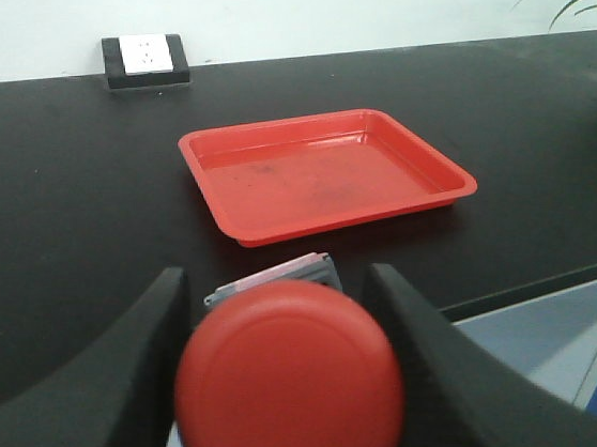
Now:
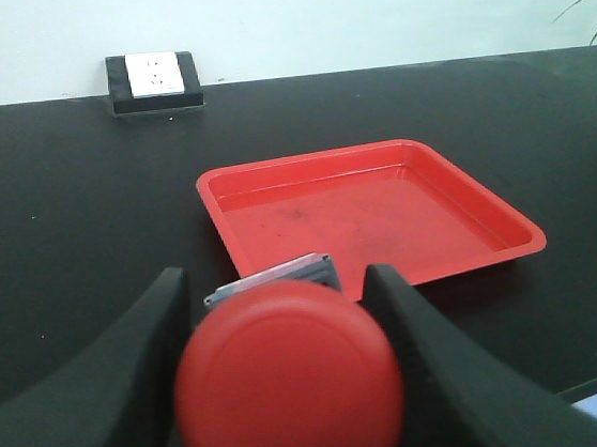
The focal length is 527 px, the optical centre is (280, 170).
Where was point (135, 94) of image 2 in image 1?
[128, 72]
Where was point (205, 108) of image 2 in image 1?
[192, 85]
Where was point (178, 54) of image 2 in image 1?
[167, 36]
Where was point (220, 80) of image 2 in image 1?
[207, 61]
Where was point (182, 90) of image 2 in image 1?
[171, 68]
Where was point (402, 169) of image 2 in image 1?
[365, 135]
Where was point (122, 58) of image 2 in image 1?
[116, 39]
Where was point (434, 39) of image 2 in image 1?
[407, 25]
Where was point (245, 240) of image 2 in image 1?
[220, 188]
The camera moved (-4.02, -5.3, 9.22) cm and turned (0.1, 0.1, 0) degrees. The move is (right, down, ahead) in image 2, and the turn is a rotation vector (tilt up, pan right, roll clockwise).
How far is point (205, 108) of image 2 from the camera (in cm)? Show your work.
Match in image 1: (192, 85)
Lens distortion: small
With the camera's turn undone = (192, 85) rotated by (-0.1, -0.1, 0) degrees = (191, 86)
Parallax in y = 86 - 108 = -22 px
Pixels from centre = 86 - 170 = -84 px
Depth = (focal length * move down - pixels from centre * move ahead) / parallax = (527 * (-5.3) - (-84) * 9.22) / (-22) = (-2793.1 - (-774.48)) / (-22) = -2018.62 / (-22) = 91.8 cm
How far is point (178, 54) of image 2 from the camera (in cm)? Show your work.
Match in image 1: (167, 36)
Lens distortion: small
With the camera's turn undone = (167, 36) rotated by (-0.1, -0.1, 0) degrees = (166, 37)
Parallax in y = 37 - 54 = -17 px
Pixels from centre = 37 - 170 = -133 px
Depth = (focal length * move down - pixels from centre * move ahead) / parallax = (527 * (-5.3) - (-133) * 9.22) / (-17) = (-2793.1 - (-1226.26)) / (-17) = -1566.84 / (-17) = 92.2 cm
